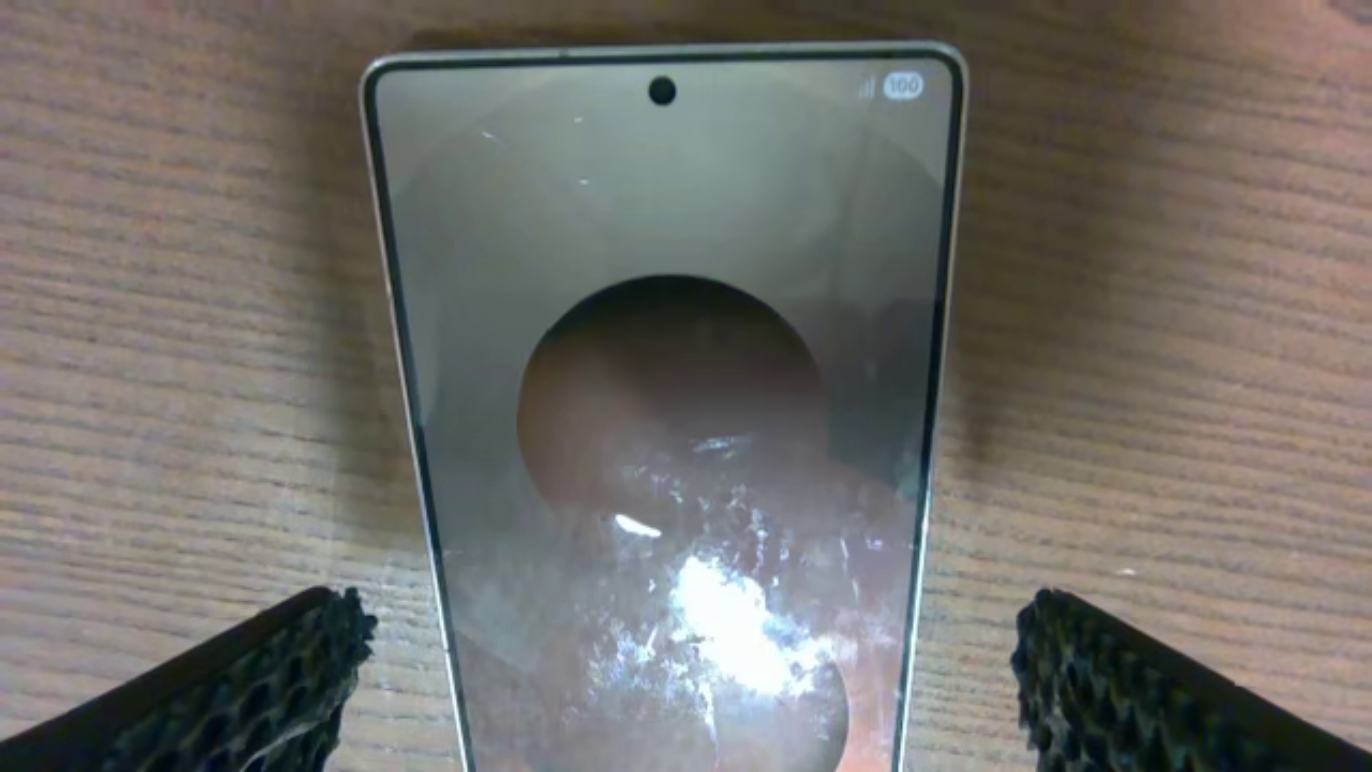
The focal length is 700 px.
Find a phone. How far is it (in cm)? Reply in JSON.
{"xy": [669, 211], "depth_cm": 9.2}
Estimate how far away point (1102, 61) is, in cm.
9.8
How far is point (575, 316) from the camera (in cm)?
9.6
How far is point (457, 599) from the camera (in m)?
0.110
